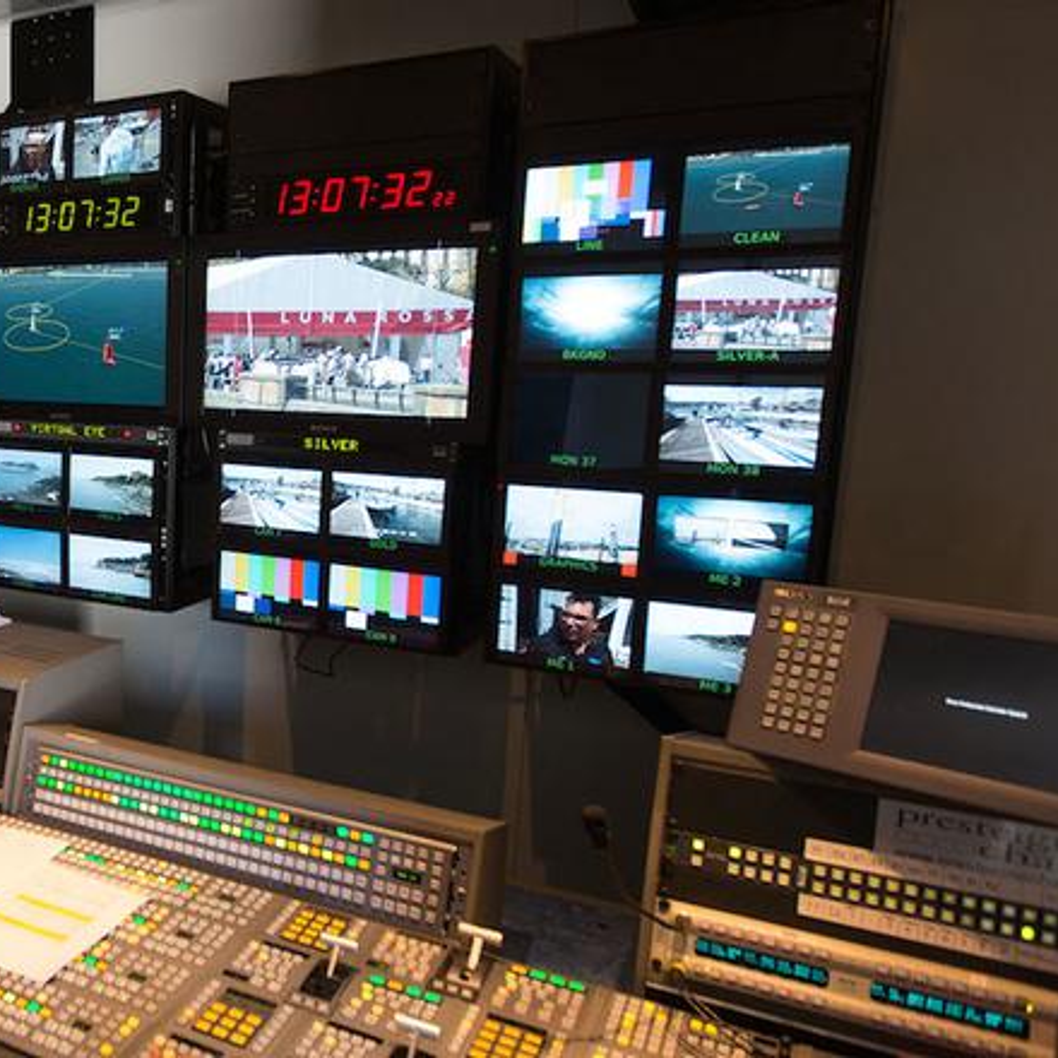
Depth of the flat screen monitor at (342, 333) from the viewer, in feet? A rough figure will do. Answer in a sentence.
From the lens, the flat screen monitor at (342, 333) is about 7 ft away.
How far back from the lens is the video monitor at (70, 335), in feet? A rough figure will do. Answer in a sentence.
From the look of it, the video monitor at (70, 335) is 8 ft from the camera.
